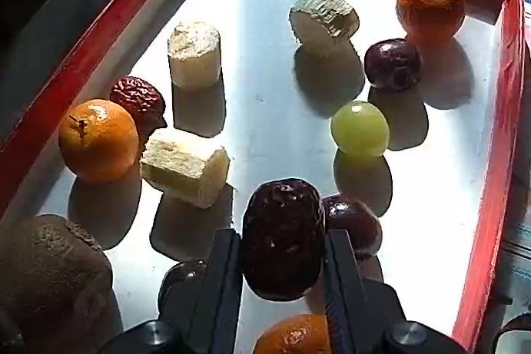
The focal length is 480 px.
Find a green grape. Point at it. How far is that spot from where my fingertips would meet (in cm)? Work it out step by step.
Where the fingertips would meet: pixel (280, 244), depth ≈ 13.1 cm
Green grape: pixel (356, 126), depth ≈ 19.1 cm
Ahead = object depth - fingertip depth = 19.1 - 13.1 = 6.0 cm
Right of the fingertips ≈ 3.1 cm
Down from the fingertips ≈ -3.2 cm
Straight-line distance = √(ahead² + right² + down²) = √(6.0² + 3.1² + (-3.2)²) = 7.5 cm
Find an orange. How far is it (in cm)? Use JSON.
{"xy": [96, 137], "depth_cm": 18.5}
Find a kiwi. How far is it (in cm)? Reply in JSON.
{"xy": [49, 272], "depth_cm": 14.5}
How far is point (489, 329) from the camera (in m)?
0.16
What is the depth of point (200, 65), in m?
0.22
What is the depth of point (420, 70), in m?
0.21
